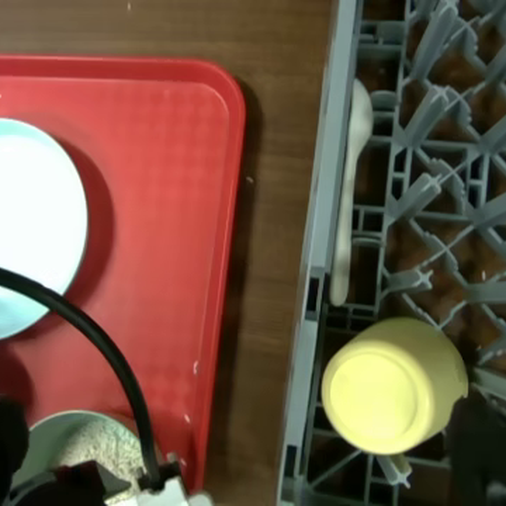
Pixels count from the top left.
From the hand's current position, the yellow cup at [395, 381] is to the right.
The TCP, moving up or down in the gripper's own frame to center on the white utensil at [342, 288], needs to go 0.081 m down.
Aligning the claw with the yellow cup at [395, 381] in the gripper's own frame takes 0.081 m right and 0.082 m down.
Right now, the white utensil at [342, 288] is 0.230 m from the gripper tips.
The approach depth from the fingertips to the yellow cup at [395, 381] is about 0.109 m.
